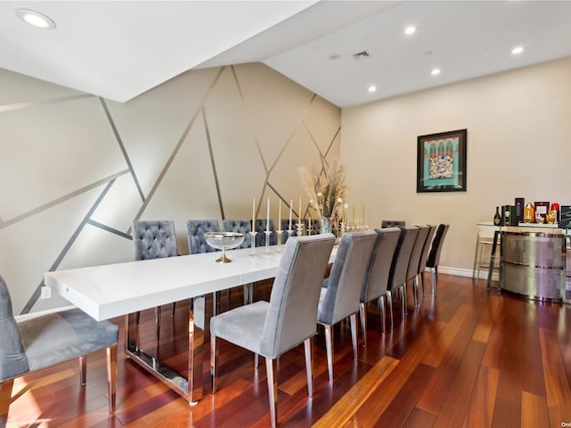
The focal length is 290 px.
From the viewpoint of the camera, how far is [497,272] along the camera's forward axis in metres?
4.97

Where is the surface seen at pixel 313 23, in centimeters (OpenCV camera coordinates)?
(28, -197, 304)

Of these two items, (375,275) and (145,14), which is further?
(375,275)

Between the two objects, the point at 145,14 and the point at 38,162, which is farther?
the point at 38,162

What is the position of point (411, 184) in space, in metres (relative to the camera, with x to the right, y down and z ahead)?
(2.43, -0.57, 5.73)

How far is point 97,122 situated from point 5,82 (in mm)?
719

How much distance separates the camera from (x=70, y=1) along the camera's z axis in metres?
1.64

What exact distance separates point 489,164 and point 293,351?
15.3ft

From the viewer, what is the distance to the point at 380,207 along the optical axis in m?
6.12

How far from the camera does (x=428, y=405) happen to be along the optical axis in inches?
66.6

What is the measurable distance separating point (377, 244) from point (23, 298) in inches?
124

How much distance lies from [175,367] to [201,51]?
2398 mm

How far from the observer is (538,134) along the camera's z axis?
4.60 meters

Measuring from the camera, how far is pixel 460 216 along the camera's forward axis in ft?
17.1

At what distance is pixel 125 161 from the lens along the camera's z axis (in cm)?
318

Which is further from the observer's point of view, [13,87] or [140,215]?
[140,215]

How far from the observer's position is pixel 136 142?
3.27 meters

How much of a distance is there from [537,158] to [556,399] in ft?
13.4

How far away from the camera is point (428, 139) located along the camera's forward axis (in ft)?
18.1

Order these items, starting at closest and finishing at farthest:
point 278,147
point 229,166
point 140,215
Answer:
point 140,215, point 229,166, point 278,147

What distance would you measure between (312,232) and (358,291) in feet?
5.60

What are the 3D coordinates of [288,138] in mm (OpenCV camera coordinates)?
(38, -1375, 5306)

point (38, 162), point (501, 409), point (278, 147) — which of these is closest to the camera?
point (501, 409)
